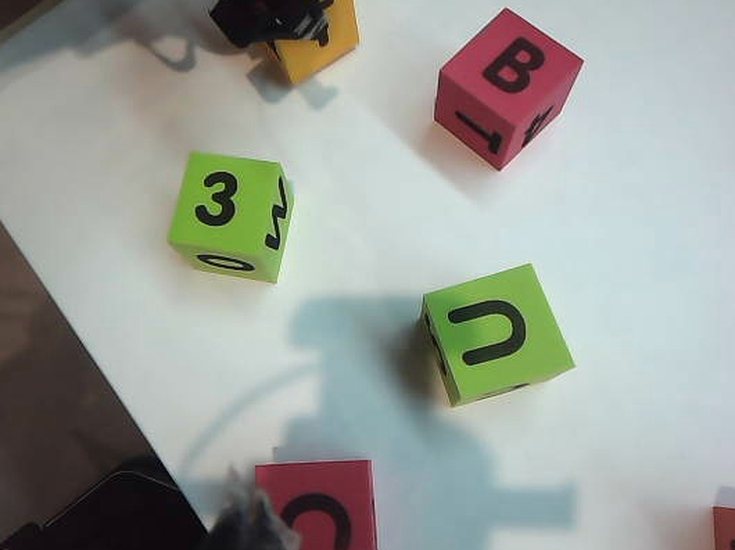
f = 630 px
**The red cube at [322, 499] right of the gripper? Answer yes or no.**
yes

**How far in front of the tool tip does the lime green cube at [230, 226] sit along the gripper's axis, ignoring sideways offset?**
about 21.8 cm

**what's the side-to-side gap from the fingers to the lime green cube at [230, 226]**
3.4 cm left

**How far forward, along the gripper's axis, is the red cube at [322, 499] from the tips of the jaws?**
about 11.9 cm

